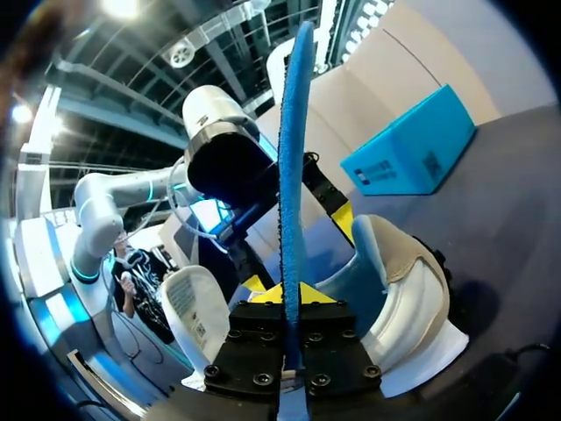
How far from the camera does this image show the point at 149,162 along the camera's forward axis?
4.381m

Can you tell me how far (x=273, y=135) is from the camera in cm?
190.0

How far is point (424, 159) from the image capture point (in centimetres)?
26.2

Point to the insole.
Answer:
(291, 174)

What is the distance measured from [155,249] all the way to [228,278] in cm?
139.3

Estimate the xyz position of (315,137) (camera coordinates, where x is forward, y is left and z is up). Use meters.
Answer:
(1.885, -0.239, 0.856)

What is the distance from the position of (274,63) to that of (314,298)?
563.7cm

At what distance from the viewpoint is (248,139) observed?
145mm

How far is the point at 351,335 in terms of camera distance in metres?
0.065

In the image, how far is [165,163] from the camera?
4943 millimetres

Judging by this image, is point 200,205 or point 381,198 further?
point 200,205

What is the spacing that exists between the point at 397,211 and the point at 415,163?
107 mm

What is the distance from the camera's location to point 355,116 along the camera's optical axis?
1815 mm

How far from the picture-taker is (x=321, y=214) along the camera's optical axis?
78.70 inches

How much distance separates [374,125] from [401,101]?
1.588 feet

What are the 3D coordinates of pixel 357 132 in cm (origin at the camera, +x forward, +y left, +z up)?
(184.6, -72.0, 93.2)

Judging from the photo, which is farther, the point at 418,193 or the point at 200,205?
the point at 200,205

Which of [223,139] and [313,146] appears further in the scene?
[313,146]
